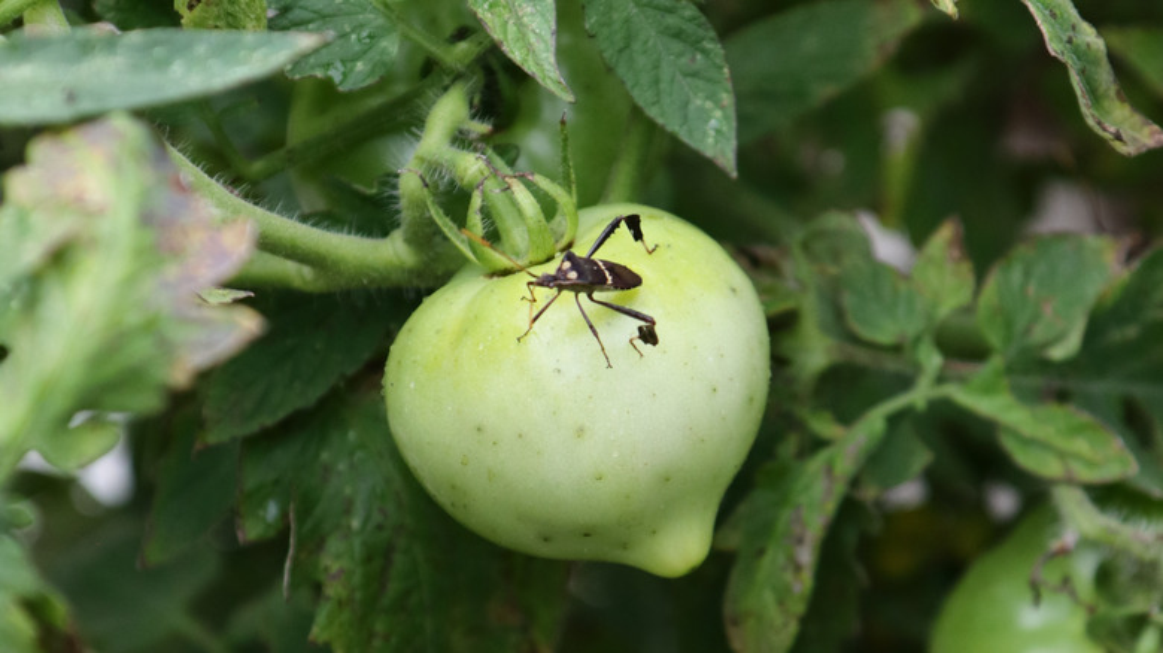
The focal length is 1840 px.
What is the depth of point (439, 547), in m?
0.372
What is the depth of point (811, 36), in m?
0.449
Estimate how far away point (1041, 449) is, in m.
0.378
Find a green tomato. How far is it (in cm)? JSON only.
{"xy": [579, 410], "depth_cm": 29.9}
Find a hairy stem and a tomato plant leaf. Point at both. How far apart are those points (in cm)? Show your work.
Hairy stem: pixel (322, 243), depth ≈ 33.9 cm
Tomato plant leaf: pixel (292, 361), depth ≈ 37.2 cm
Gap across the image ≈ 2.5 cm
Depth gap = 37.2 - 33.9 = 3.3 cm
Distance = √(gap across the image² + depth gap²) = √(2.5² + 3.3²) = 4.1 cm
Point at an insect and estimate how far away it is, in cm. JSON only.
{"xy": [594, 282], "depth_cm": 30.1}
